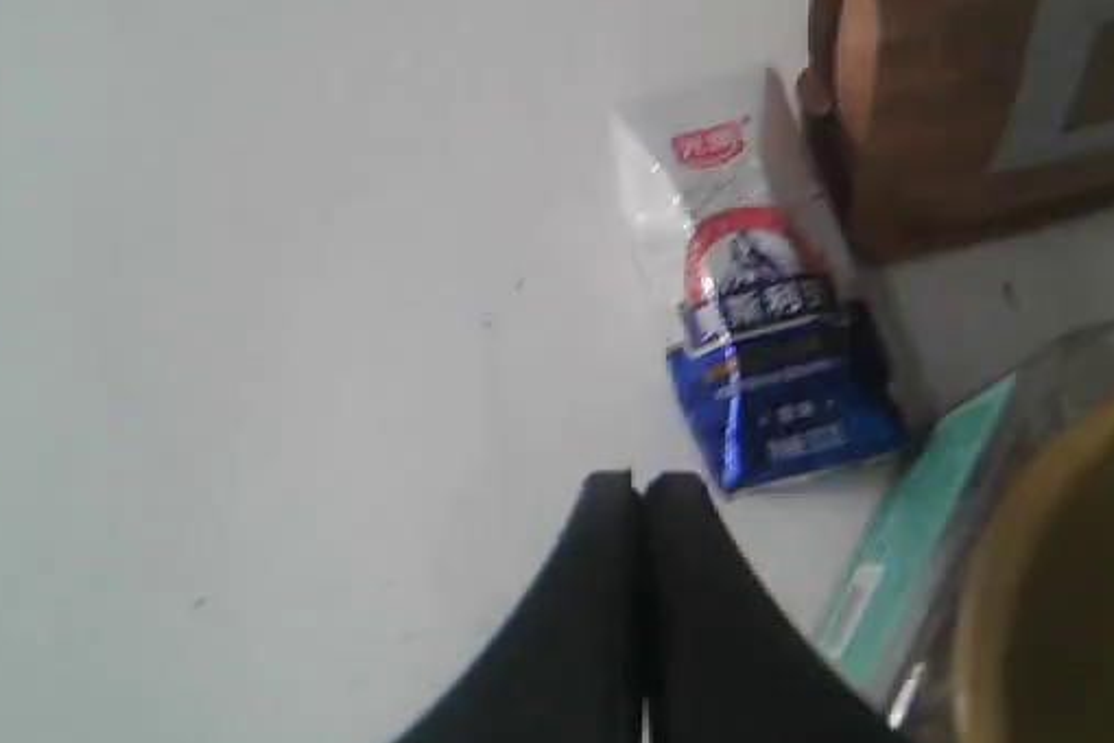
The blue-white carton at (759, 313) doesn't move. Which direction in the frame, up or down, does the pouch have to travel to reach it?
down
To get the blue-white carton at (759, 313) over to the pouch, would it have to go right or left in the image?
right
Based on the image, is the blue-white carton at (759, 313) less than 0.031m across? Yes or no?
no
